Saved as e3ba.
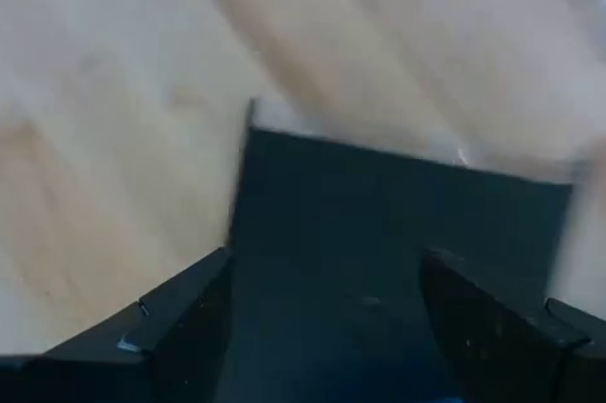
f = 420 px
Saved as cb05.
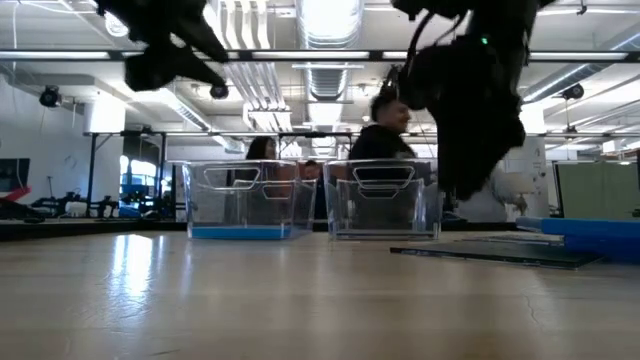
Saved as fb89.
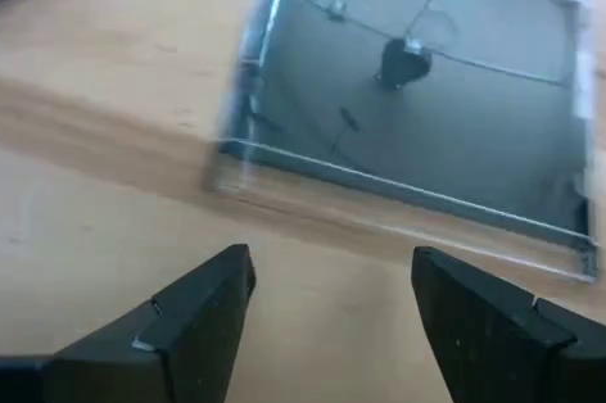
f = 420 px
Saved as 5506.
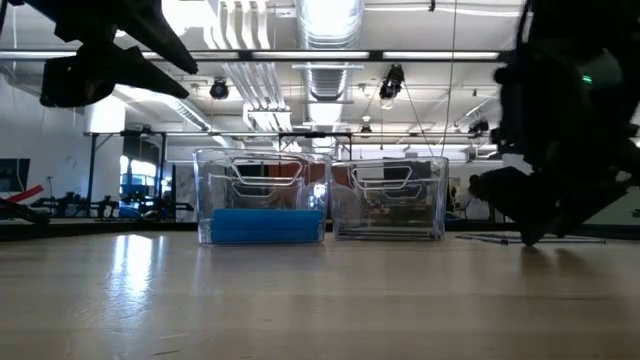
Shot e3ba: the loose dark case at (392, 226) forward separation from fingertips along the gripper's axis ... 2 in
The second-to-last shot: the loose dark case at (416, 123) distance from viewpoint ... 5 in
